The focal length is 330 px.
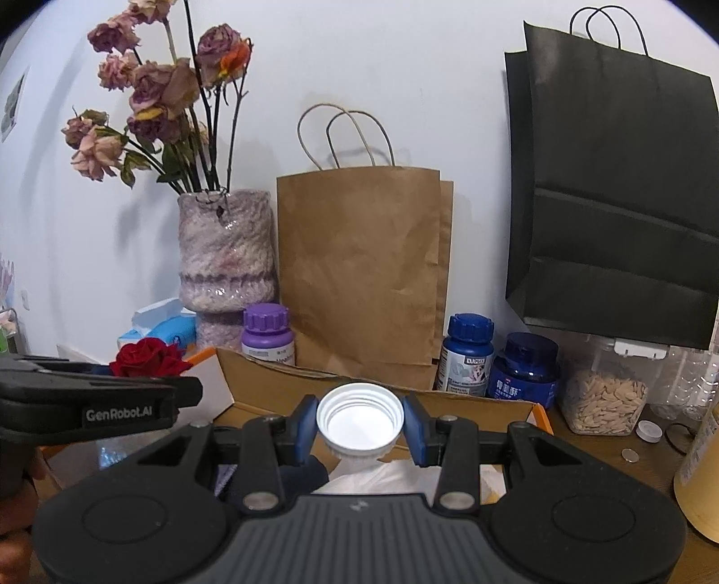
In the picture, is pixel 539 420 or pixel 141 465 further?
pixel 539 420

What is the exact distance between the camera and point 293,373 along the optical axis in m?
0.314

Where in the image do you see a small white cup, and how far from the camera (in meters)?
(360, 420), 0.130 meters

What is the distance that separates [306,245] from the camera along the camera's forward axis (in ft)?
1.259

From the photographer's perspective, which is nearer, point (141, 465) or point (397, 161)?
point (141, 465)

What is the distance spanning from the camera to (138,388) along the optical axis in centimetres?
11.6

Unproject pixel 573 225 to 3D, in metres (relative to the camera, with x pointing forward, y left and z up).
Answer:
(0.249, -0.193, 0.090)

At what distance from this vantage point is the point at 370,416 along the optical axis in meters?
0.131

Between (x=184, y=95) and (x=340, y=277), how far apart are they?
0.269 m

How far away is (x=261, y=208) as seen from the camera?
1.224ft

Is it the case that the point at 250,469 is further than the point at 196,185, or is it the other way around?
the point at 196,185

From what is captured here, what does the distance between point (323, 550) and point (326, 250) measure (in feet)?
1.144

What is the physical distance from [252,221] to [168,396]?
0.287 metres

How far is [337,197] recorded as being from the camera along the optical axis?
34.9 cm

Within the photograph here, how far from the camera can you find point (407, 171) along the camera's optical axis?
12.63 inches

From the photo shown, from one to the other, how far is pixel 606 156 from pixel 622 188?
0.035 metres

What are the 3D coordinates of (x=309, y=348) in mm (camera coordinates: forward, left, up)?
(411, 63, -30)

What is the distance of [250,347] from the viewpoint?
36.0cm
